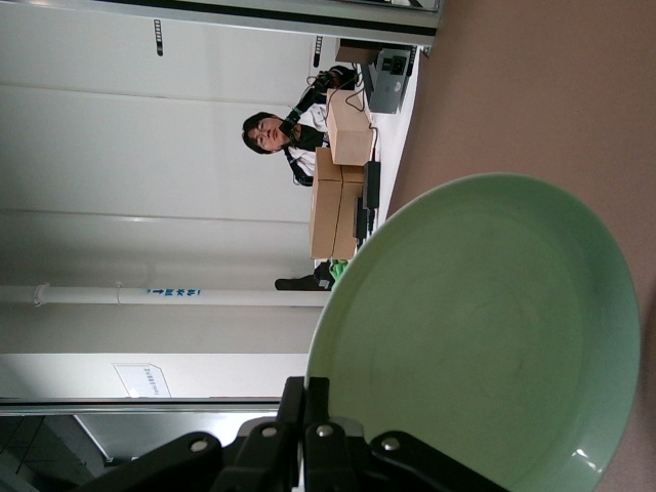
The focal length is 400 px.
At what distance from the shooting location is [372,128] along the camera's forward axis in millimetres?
975

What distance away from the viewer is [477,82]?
41.4 centimetres

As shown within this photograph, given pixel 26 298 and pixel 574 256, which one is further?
pixel 26 298

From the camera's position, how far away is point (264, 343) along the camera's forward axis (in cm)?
286.4

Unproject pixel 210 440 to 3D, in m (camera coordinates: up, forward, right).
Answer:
(-0.053, 0.111, -0.034)

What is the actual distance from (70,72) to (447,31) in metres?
2.464

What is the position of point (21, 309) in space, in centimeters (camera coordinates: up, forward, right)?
(-43.5, 292.1, -230.2)

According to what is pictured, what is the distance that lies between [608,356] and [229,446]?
0.586 feet

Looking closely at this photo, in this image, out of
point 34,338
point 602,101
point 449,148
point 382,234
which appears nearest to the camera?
point 382,234

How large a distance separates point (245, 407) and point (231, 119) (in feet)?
5.754

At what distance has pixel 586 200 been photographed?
257 mm

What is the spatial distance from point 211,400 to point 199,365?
66.10 inches

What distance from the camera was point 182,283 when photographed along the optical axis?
3.129m

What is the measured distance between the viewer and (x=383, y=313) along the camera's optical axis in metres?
0.173

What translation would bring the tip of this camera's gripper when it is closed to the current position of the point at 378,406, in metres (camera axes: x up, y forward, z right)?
(-0.007, 0.011, 0.031)

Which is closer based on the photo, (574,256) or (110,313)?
(574,256)

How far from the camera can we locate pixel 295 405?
5.37 inches

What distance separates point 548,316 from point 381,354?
0.279ft

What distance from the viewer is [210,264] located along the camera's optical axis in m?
3.043

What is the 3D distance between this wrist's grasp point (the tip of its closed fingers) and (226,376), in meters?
3.001

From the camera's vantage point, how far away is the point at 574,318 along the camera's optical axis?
0.626ft

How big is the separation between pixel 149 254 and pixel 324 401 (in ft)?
10.279

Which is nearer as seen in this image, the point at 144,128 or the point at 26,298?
the point at 144,128

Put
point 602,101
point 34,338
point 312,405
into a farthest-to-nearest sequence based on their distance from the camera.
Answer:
point 34,338 > point 602,101 > point 312,405

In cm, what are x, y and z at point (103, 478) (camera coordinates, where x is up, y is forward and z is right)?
(-5.7, 9.8, -5.7)

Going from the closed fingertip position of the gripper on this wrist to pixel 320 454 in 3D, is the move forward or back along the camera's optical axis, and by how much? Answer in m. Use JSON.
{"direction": "back", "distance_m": 0.062}

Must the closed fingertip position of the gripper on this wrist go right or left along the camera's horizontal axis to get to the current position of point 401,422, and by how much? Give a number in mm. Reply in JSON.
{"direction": "right", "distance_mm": 42}
